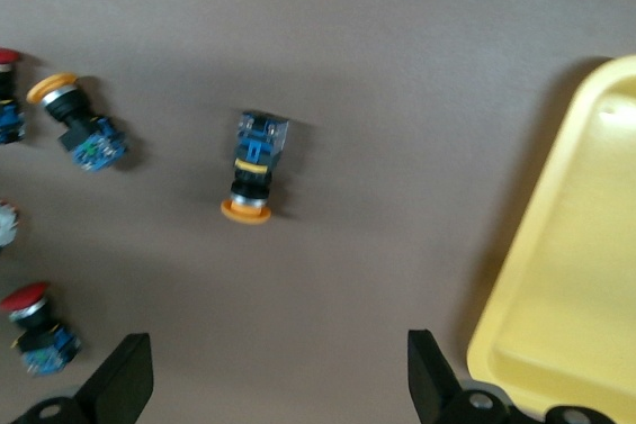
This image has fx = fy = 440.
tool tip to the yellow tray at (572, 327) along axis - 166 mm
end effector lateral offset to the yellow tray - right 220 mm
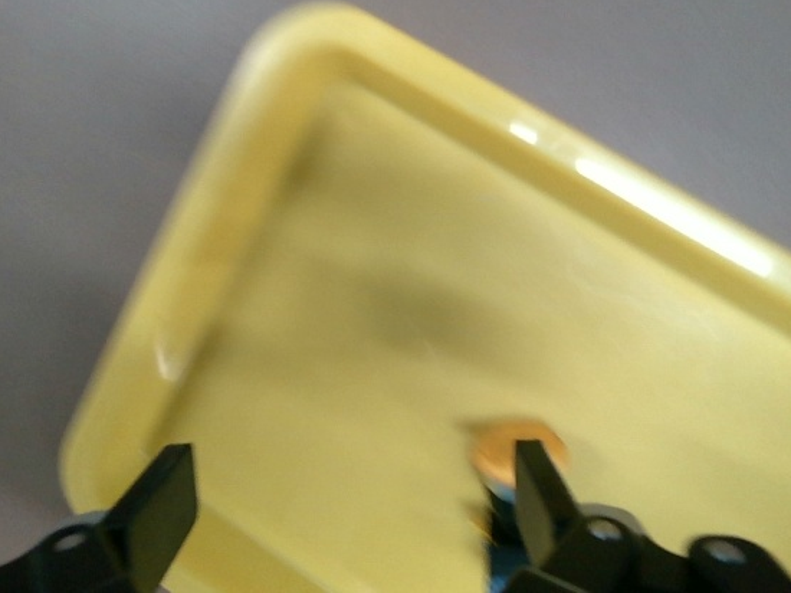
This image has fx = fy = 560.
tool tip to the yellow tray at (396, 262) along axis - 80 mm
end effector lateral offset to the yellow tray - right 13 mm
